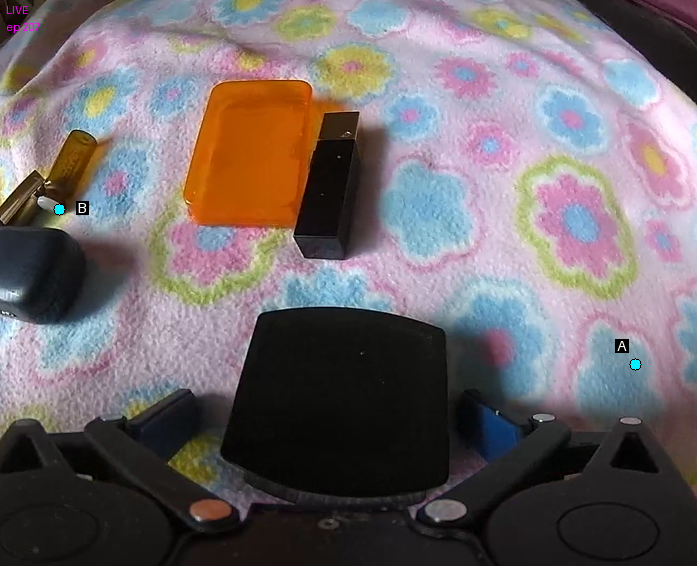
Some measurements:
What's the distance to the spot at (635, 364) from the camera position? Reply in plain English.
The camera is 134 millimeters from the spot at (635, 364).
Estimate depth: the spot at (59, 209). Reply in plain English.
Somewhere near 188 millimeters.
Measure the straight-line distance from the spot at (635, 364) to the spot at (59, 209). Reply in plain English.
Roughly 302 millimeters in a straight line.
